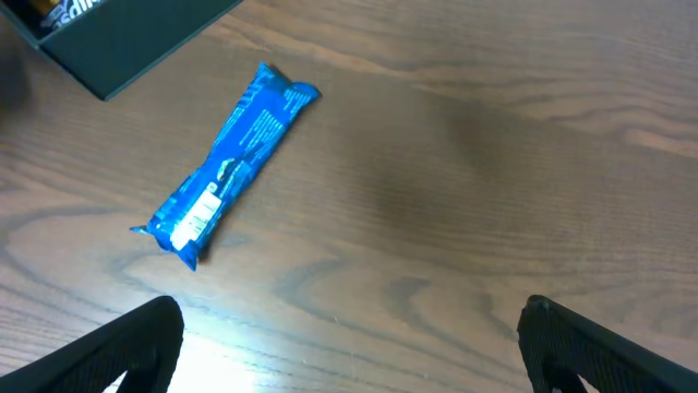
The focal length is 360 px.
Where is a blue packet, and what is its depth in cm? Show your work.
Location: (182, 223)
Opposite edges: (163, 248), (285, 78)
Apparent size = √((285 - 163)² + (248 - 78)²) = 209 px
Physical size ≈ 16.7 cm
Depth = focal length × physical size / apparent size = 360 × 16.7 / 209 = 28.8 cm
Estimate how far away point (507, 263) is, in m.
0.318
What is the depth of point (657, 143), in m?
0.360
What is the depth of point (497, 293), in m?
0.311
